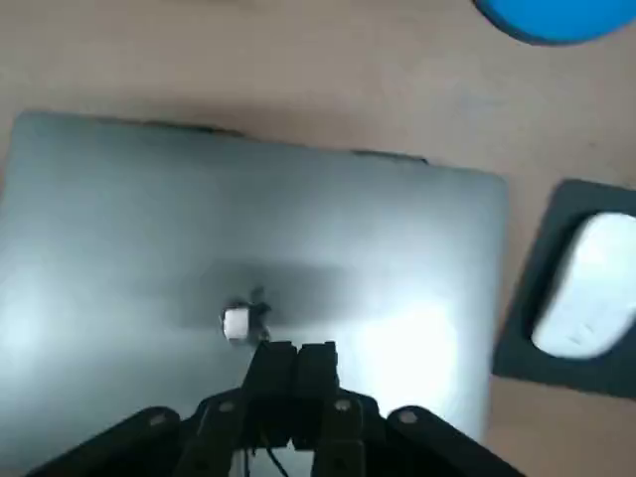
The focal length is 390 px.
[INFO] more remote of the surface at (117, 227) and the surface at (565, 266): the surface at (565, 266)
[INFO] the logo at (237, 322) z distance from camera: 22.7 cm
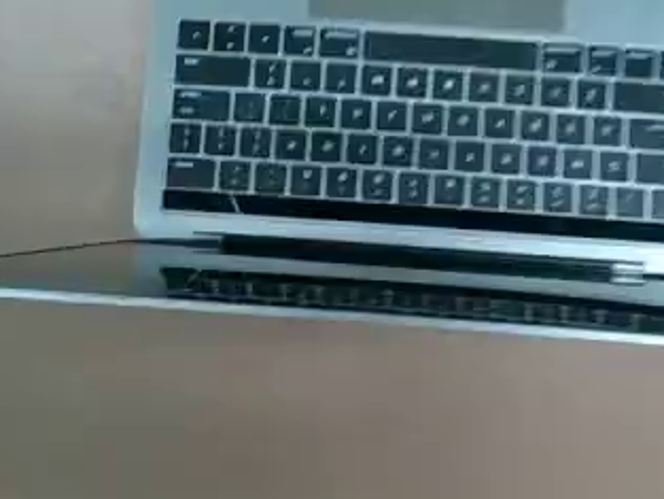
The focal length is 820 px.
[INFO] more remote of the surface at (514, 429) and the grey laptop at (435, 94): the surface at (514, 429)
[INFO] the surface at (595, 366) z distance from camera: 52.3 cm
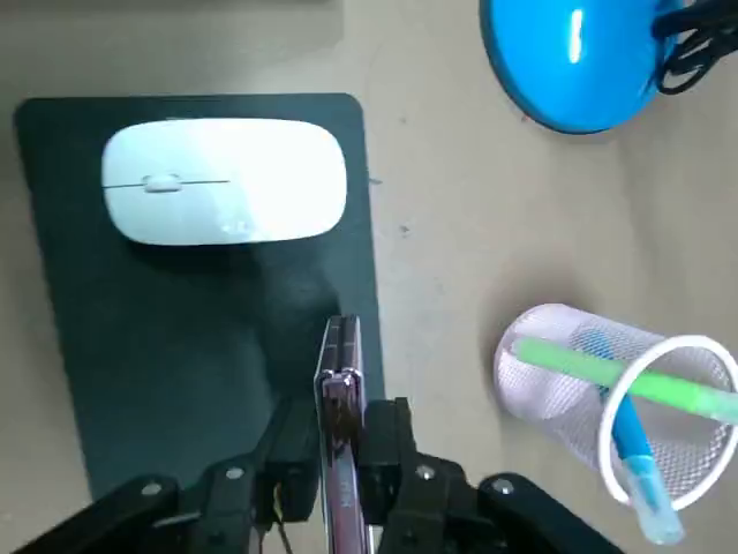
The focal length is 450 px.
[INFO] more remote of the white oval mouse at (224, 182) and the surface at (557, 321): the surface at (557, 321)
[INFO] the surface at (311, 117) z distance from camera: 23.6 cm
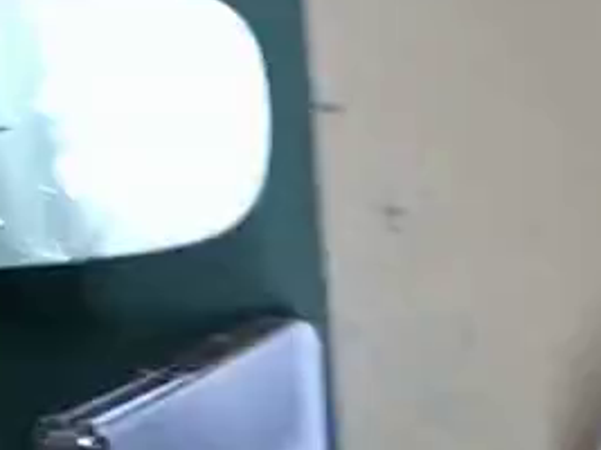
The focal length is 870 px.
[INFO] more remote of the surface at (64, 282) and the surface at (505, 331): the surface at (505, 331)
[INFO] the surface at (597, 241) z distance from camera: 25.0 cm
